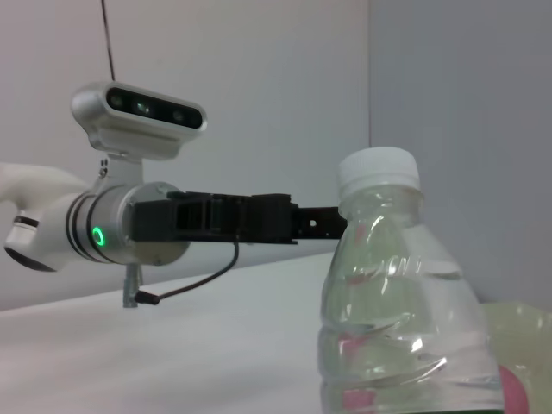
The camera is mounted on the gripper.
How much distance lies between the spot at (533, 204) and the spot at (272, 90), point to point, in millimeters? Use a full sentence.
The straight-line distance between the spot at (533, 204) and the spot at (272, 90) is 419 millimetres.
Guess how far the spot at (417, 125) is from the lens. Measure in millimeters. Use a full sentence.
The spot at (417, 125) sits 766 millimetres from the camera.
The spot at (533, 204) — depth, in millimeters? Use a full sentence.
The spot at (533, 204) appears at a camera distance of 574 millimetres.
